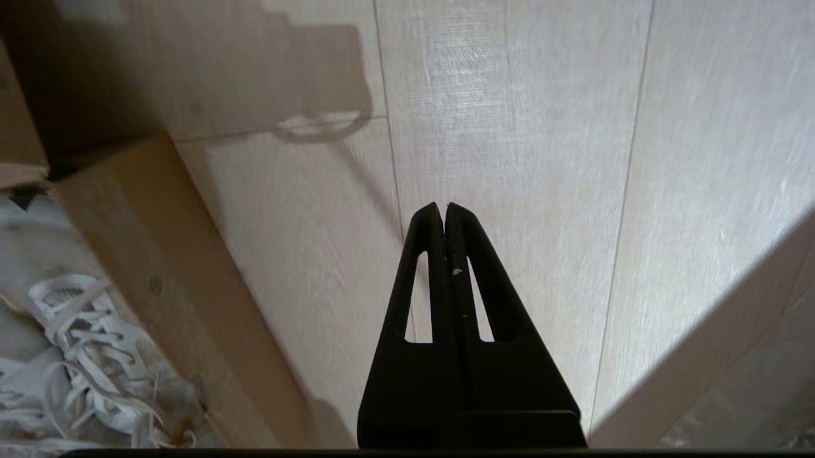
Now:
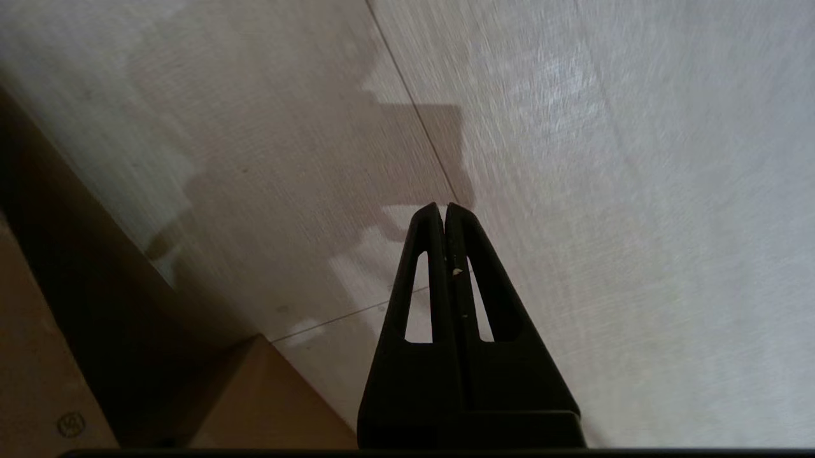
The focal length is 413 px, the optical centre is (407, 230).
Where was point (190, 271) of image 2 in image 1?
[107, 40]
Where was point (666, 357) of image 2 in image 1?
[502, 229]
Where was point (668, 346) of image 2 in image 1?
[504, 219]
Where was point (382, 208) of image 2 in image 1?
[319, 34]
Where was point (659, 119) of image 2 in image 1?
[539, 29]
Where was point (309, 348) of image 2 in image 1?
[212, 157]
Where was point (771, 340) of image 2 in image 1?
[568, 229]
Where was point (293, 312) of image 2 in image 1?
[207, 114]
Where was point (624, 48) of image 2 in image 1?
out of view
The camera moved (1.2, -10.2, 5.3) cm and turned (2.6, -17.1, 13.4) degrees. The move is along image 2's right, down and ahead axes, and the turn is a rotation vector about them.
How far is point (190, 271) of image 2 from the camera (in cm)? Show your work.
Match in image 1: (107, 40)
Lens distortion: small
Corrected for the turn = (107, 40) rotated by (-2.6, 17.1, -13.4) degrees = (242, 138)
Shift in y = 138 - 271 = -133 px
Pixels from centre = 138 - 230 = -92 px
Depth = (focal length · move down - pixels from centre · move ahead) / shift = (413 · (-10.2) - (-92) · 5.3) / (-133) = (-4212.6 - (-487.6)) / (-133) = -3725 / (-133) = 28.0 cm
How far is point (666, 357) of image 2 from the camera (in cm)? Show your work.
Match in image 1: (502, 229)
Lens distortion: small
Corrected for the turn = (502, 229) rotated by (-2.6, 17.1, -13.4) degrees = (644, 208)
Shift in y = 208 - 357 = -149 px
Pixels from centre = 208 - 230 = -22 px
Depth = (focal length · move down - pixels from centre · move ahead) / shift = (413 · (-10.2) - (-22) · 5.3) / (-149) = (-4212.6 - (-116.6)) / (-149) = -4096 / (-149) = 27.5 cm
